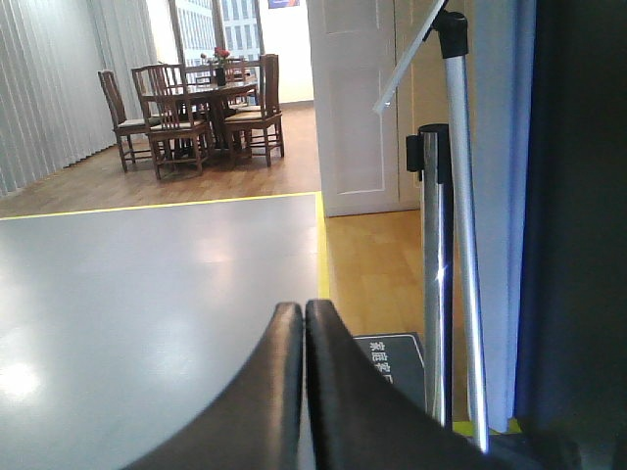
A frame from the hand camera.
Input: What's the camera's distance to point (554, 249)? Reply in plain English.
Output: Point (554, 249) lies at roughly 96.9 centimetres from the camera.
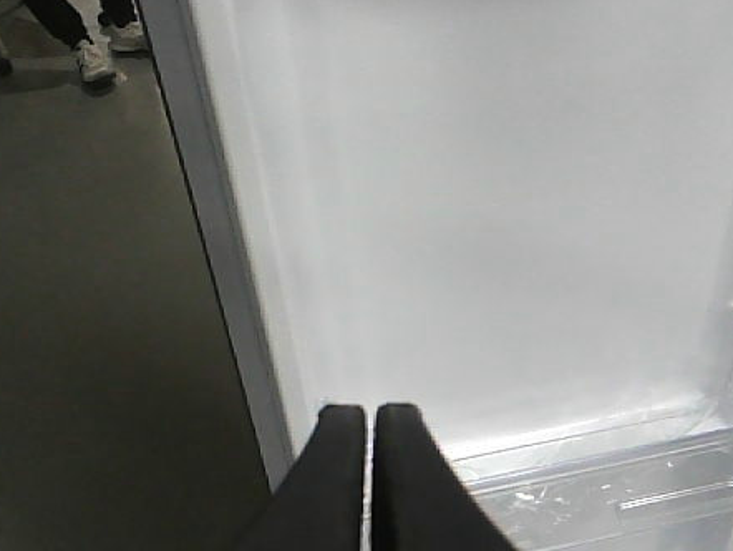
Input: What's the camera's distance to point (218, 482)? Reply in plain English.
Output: Point (218, 482) lies at roughly 141.2 centimetres from the camera.
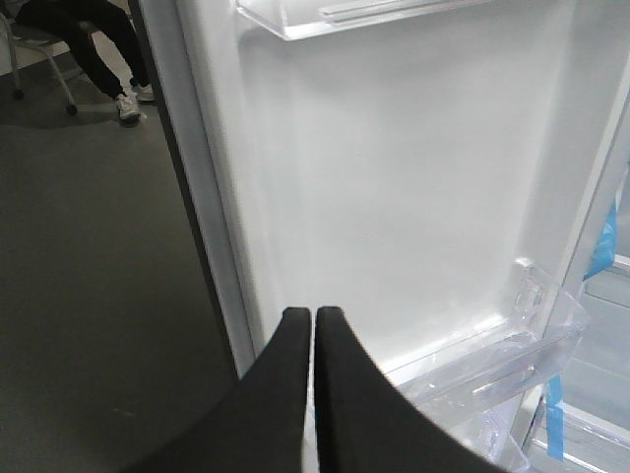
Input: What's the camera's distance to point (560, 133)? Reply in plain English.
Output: Point (560, 133) lies at roughly 44.9 centimetres from the camera.
